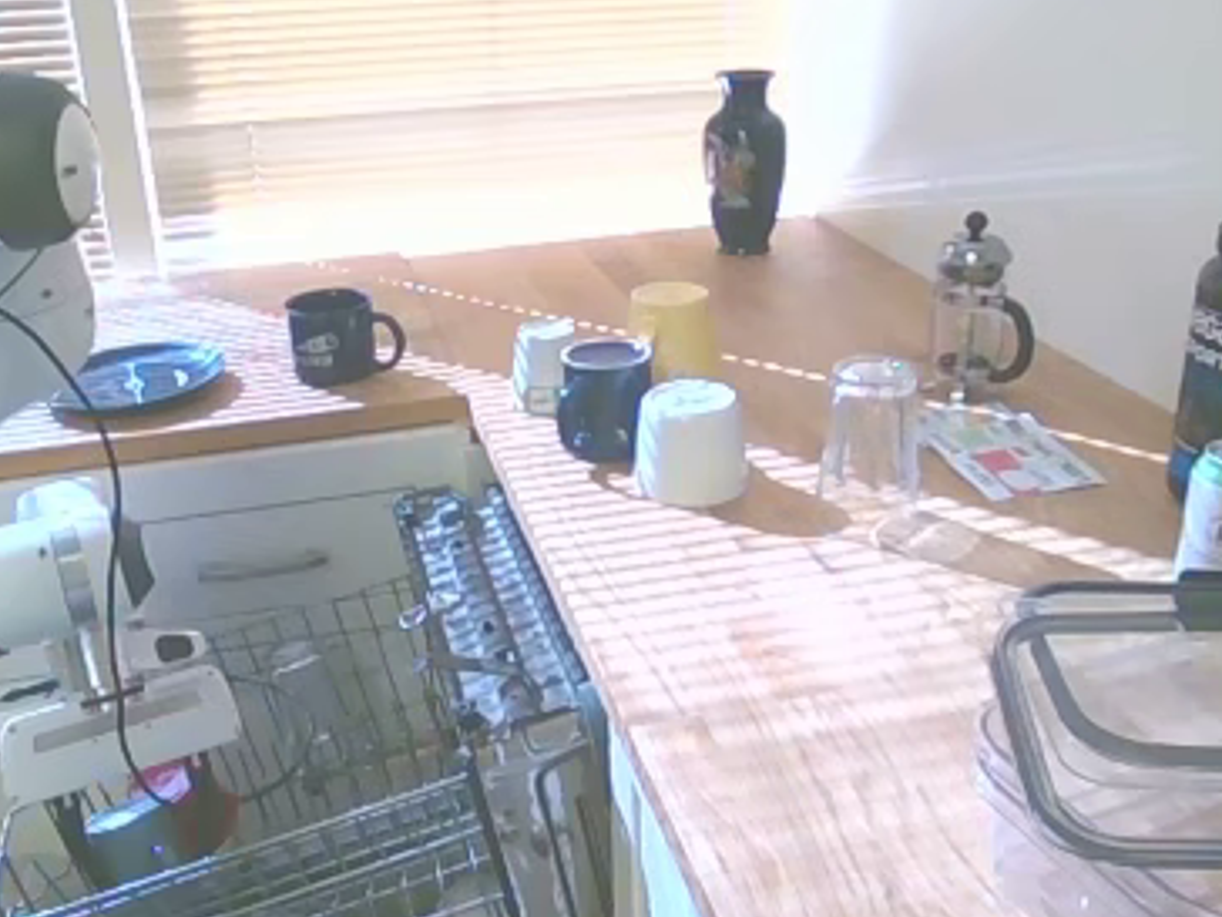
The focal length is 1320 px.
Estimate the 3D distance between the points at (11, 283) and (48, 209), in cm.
13.8
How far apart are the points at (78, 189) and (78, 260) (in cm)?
14.9
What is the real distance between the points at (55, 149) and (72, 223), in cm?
4.6
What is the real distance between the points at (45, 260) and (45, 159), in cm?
14.9
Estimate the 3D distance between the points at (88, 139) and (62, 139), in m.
0.024
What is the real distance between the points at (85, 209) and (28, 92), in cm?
7.2
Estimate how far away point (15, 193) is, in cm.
73.2
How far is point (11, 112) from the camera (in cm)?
72.8
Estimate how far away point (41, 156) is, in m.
0.730
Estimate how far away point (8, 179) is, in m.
0.728
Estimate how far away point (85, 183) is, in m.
0.760
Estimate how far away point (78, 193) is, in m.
0.757
